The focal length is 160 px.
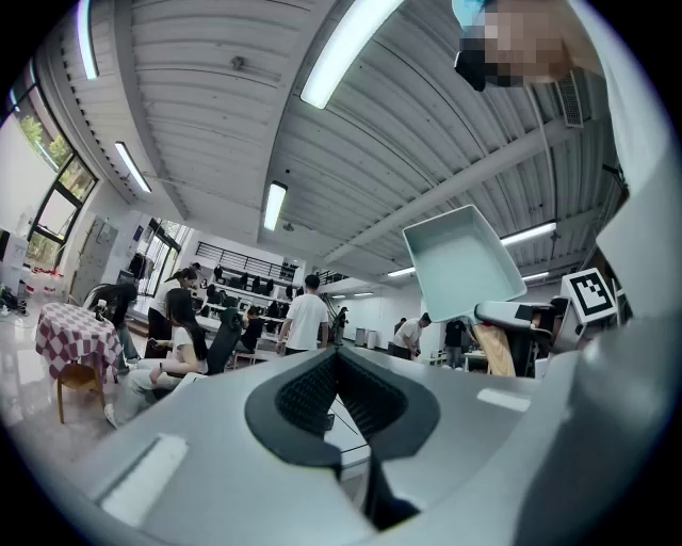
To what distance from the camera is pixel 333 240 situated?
3551 millimetres

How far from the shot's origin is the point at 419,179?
1.696 metres

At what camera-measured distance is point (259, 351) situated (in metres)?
3.306

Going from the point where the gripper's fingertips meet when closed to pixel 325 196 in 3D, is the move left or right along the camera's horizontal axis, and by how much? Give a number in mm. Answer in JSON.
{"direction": "left", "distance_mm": 206}

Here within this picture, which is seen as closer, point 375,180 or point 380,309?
point 375,180

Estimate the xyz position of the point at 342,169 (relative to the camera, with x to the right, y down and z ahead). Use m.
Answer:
(0.045, -1.227, 1.746)

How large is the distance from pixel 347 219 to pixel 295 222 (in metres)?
1.032

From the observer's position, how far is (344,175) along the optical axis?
1843 mm

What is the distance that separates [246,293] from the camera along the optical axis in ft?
9.861

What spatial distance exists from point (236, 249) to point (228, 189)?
5475mm

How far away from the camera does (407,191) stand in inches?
75.23

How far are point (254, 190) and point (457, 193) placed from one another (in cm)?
281.3

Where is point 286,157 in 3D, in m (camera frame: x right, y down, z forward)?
(-0.629, -1.358, 1.638)

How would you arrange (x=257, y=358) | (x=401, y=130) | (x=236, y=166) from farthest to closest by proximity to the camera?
1. (x=257, y=358)
2. (x=236, y=166)
3. (x=401, y=130)

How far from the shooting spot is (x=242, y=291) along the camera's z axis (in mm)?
2980

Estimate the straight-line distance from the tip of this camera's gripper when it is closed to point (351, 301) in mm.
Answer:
7048

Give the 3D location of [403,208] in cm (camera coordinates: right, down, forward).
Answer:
(93.5, -90.5, 215.4)

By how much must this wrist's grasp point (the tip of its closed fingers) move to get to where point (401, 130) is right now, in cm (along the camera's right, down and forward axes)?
(58.6, -139.0, 107.6)

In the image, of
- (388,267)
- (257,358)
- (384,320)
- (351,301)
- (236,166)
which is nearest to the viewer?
(236,166)

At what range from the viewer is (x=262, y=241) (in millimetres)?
3831

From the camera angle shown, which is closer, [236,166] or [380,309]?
[236,166]

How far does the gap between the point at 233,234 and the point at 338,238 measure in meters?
2.593

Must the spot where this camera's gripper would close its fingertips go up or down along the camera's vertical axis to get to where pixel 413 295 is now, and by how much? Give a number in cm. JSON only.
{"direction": "down", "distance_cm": 78.3}

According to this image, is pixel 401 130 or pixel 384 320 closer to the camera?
pixel 401 130

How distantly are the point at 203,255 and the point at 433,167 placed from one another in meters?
8.606

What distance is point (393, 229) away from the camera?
2.780 meters

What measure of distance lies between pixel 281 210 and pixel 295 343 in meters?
2.214
